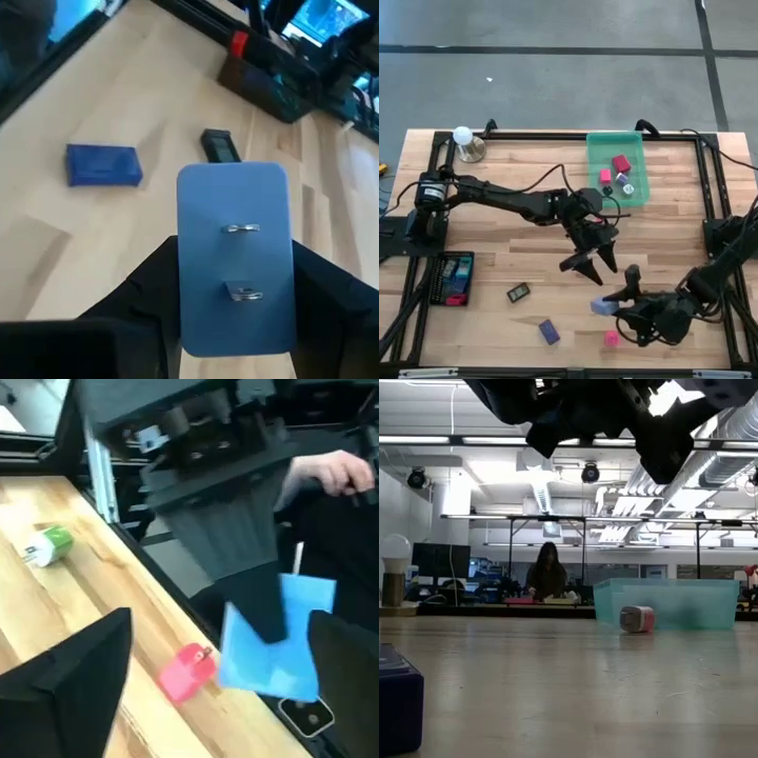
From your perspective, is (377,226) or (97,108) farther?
(377,226)

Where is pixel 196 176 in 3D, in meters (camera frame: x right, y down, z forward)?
(0.002, -0.003, 0.084)

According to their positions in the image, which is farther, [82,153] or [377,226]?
[377,226]

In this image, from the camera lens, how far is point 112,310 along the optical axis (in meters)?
0.061

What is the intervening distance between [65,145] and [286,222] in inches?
10.55

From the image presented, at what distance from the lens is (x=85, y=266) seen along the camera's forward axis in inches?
10.08

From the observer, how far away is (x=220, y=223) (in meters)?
0.082

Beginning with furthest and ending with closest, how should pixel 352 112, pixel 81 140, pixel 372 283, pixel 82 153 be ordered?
pixel 352 112 > pixel 372 283 > pixel 81 140 > pixel 82 153

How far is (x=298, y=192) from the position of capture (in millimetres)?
427

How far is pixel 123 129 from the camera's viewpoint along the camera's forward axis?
0.352m

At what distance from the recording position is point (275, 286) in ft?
0.262

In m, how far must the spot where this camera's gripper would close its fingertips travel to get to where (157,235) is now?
0.196

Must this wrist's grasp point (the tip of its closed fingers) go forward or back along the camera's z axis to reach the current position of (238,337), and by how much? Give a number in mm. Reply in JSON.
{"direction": "back", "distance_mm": 30}

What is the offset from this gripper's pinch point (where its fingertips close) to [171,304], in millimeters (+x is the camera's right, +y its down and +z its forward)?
(-18, 5, -39)

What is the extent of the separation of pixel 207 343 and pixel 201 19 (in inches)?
22.07

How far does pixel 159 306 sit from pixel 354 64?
1.962ft

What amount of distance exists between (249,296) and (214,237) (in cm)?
1.6

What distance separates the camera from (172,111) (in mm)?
404

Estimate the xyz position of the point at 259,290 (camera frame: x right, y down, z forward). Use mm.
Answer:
(17, 24, 80)

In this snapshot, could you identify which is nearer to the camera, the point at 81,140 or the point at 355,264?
the point at 81,140

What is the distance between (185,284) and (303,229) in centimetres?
33.8

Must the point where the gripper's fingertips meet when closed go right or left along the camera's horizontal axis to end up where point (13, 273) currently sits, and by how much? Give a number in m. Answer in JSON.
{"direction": "left", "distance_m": 0.133}

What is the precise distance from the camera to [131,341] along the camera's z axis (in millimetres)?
43

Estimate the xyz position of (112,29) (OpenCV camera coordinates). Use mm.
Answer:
(-99, -207, 444)

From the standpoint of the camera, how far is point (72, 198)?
0.282 meters

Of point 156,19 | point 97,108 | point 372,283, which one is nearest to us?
point 97,108
